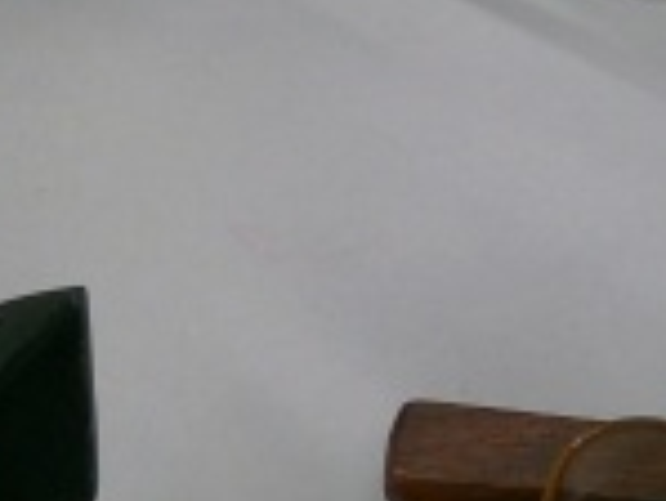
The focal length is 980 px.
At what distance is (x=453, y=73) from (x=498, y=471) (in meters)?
0.106

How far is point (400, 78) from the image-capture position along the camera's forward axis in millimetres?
219

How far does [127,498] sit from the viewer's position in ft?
0.517

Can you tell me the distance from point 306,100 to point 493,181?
0.165 feet

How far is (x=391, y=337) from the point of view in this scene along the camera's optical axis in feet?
0.560

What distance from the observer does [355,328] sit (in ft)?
0.567

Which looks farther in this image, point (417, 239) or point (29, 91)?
point (29, 91)

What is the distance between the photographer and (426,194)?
192 millimetres

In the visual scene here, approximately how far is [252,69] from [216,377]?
87mm

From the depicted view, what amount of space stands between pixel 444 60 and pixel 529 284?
0.226 feet

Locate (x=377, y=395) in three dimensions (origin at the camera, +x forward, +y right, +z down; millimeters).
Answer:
(162, 8, 24)

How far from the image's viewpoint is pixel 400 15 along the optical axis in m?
0.234

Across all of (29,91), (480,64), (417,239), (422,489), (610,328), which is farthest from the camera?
(29,91)

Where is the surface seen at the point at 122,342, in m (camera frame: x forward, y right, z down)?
(0.180, -0.038, 0.017)

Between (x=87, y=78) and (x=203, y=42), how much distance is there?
0.029 m

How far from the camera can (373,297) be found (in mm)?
177

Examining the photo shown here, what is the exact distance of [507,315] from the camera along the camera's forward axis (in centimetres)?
16.9

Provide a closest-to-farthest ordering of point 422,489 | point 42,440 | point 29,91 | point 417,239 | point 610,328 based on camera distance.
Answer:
point 42,440
point 422,489
point 610,328
point 417,239
point 29,91

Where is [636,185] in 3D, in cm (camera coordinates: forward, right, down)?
(18.5, 5.9, -1.3)

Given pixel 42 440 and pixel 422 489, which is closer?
pixel 42 440

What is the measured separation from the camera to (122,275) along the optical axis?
19.2 cm

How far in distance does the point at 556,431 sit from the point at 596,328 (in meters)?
0.029

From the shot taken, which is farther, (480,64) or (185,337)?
(480,64)
